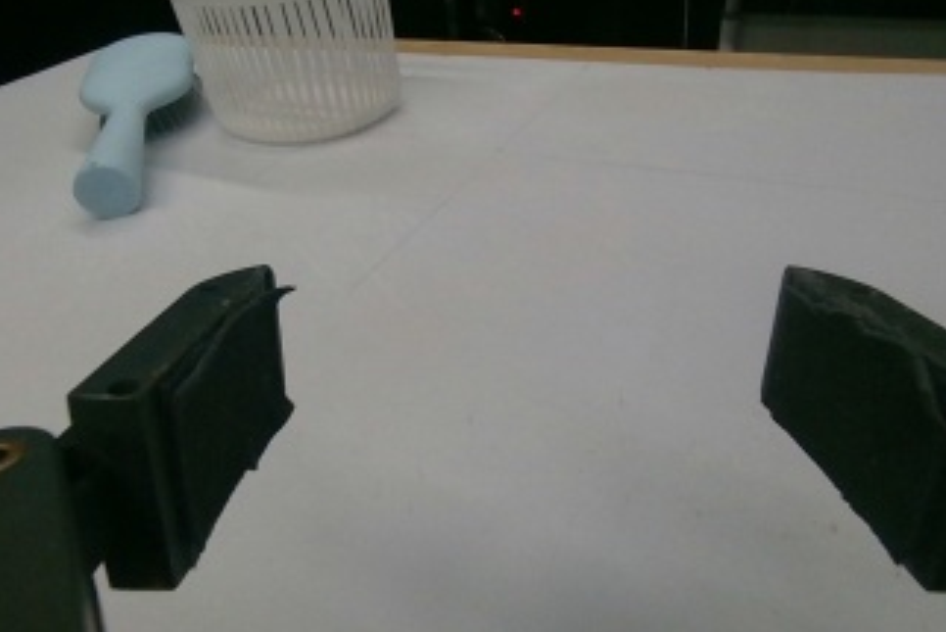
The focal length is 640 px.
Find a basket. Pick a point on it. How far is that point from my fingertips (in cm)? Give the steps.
Where the fingertips would meet: pixel (522, 321), depth: about 11.2 cm
Basket: pixel (280, 7), depth: about 32.7 cm
Ahead = object depth - fingertip depth = 32.7 - 11.2 = 21.5 cm
Right of the fingertips: about -10.7 cm
Down from the fingertips: about -14.9 cm
Total distance = sqrt(ahead^2 + right^2 + down^2) = sqrt(21.5^2 + (-10.7)^2 + (-14.9)^2) = 28.3 cm
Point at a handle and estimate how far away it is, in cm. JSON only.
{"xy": [107, 180], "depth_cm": 31.7}
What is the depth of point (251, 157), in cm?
37.2
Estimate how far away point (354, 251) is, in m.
0.276
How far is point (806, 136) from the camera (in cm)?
31.9
